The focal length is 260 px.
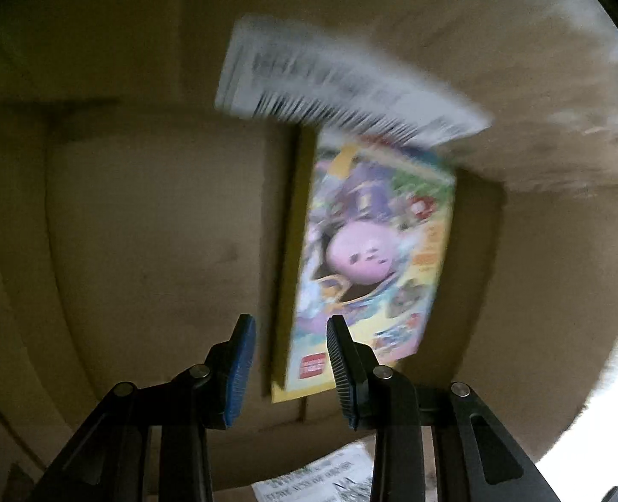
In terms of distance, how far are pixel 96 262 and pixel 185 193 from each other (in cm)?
7.6

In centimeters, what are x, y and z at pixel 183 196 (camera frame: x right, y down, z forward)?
(-7.5, -3.3, 14.3)

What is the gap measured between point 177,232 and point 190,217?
0.012 meters

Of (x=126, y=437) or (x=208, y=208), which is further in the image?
(x=208, y=208)

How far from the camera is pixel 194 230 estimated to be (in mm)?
152

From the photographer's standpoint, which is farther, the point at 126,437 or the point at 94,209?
the point at 94,209

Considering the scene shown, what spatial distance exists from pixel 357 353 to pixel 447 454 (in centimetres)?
5.3

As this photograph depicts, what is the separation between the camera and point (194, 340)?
0.559 feet

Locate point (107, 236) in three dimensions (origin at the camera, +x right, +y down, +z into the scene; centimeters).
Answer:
(-12.4, -0.9, 12.7)

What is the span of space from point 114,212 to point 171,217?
3.9 centimetres

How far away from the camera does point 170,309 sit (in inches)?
6.19

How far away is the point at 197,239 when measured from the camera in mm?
153

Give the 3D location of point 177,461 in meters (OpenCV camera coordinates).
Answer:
(-0.030, 0.049, 0.041)

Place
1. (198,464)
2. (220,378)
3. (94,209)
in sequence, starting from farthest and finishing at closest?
(94,209) → (220,378) → (198,464)

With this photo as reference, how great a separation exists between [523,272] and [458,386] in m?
0.148

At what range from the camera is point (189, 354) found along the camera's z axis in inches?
6.74

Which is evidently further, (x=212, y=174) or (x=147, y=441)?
(x=212, y=174)

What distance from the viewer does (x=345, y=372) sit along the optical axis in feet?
0.277

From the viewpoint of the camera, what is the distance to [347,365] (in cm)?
8.7

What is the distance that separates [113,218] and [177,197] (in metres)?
0.044

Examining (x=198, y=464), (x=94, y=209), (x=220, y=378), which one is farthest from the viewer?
(x=94, y=209)

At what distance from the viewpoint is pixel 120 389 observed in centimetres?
5.9

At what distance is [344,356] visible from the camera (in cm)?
9.2
